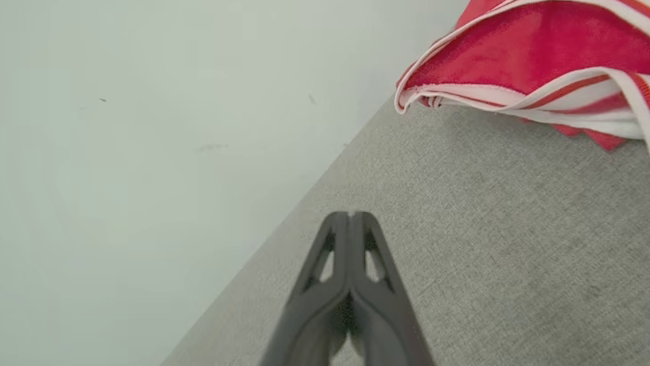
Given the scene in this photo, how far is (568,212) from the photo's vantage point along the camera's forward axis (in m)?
0.188

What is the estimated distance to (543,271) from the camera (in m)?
0.185

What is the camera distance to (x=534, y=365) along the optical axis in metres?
0.170

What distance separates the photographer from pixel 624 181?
17.4 centimetres

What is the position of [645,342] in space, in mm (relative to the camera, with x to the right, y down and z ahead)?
(107, 54, 141)

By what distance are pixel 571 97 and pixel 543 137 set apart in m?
0.070

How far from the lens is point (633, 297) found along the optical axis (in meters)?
0.150

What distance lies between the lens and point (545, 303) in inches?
6.99

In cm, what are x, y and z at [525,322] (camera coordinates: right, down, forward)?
(8.4, 5.8, 18.1)

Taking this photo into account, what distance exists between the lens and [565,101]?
153 mm

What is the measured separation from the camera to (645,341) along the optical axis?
0.463ft

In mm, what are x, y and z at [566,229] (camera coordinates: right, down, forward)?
(105, 20, 185)

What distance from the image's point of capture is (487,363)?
18.7cm
